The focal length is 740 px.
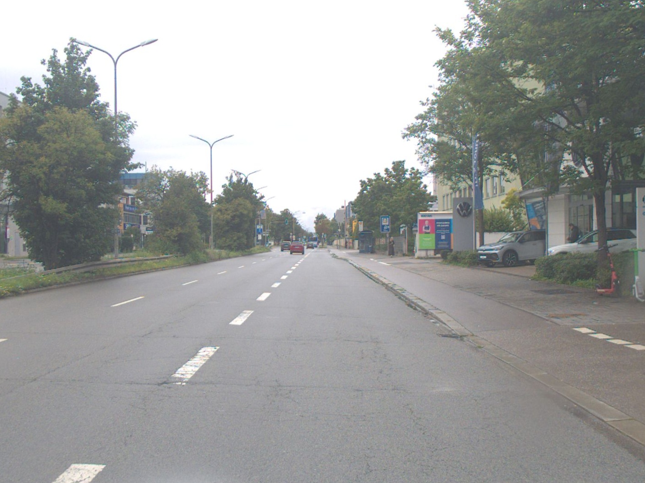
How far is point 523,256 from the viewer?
36.1m

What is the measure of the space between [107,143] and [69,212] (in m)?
3.12

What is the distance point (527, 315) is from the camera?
1542 cm

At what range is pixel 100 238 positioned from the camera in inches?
1108

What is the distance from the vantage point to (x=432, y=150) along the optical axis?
41.7 meters

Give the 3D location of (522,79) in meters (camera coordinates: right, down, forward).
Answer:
(6.15, -4.76, 23.08)

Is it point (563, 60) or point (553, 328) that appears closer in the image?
point (553, 328)

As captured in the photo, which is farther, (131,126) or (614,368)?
(131,126)

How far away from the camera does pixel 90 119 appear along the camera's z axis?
24.1 meters

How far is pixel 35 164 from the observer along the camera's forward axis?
23368 mm

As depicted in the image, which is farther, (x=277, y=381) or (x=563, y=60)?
(x=563, y=60)

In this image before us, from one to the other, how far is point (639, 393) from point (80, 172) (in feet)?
72.1

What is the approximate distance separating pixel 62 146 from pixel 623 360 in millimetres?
18474

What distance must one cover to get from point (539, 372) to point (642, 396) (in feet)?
5.59

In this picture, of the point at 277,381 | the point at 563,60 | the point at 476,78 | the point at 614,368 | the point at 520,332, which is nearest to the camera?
the point at 277,381

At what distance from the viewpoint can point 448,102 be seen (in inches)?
1535

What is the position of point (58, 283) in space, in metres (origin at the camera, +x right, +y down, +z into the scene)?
(-8.21, 1.24, 22.76)

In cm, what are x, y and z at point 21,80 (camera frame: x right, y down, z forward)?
(-1085, -555, 2628)

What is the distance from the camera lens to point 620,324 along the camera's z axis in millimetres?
13441

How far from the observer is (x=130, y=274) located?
3142cm

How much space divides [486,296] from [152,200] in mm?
31707

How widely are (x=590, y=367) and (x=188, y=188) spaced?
127 ft

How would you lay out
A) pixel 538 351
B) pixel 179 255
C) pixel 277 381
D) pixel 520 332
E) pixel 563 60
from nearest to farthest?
pixel 277 381
pixel 538 351
pixel 520 332
pixel 563 60
pixel 179 255
